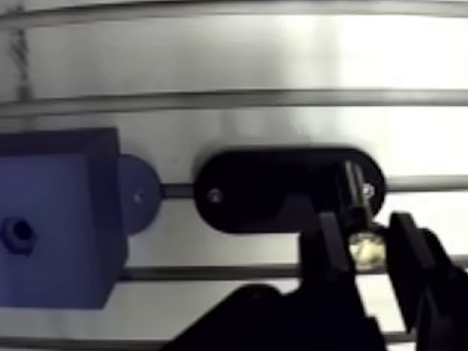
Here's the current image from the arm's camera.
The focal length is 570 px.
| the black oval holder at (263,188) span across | 4.5 centimeters. |
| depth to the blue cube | 25.0 centimeters. |
